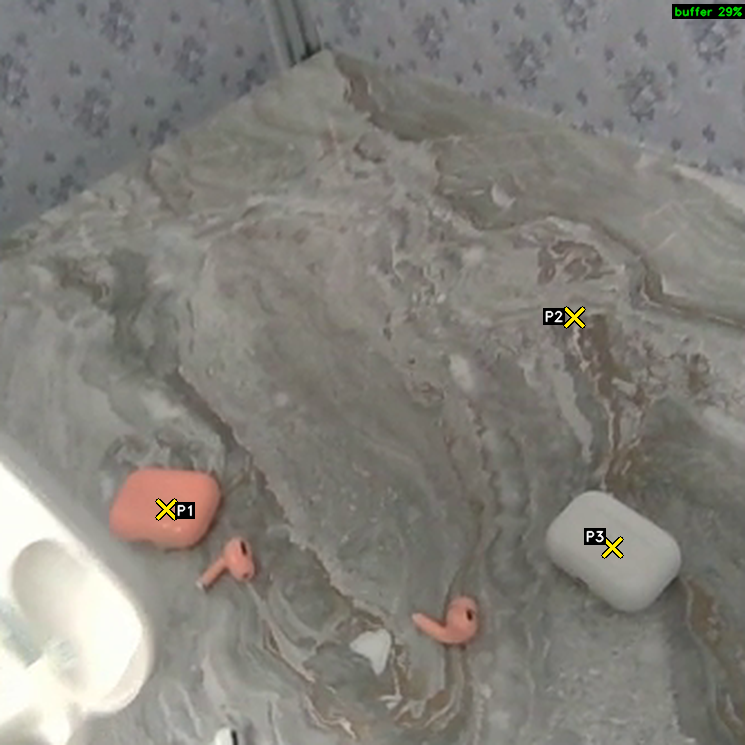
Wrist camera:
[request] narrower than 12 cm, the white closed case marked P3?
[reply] yes
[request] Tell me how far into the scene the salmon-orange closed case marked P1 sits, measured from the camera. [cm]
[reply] roughly 47.4 cm
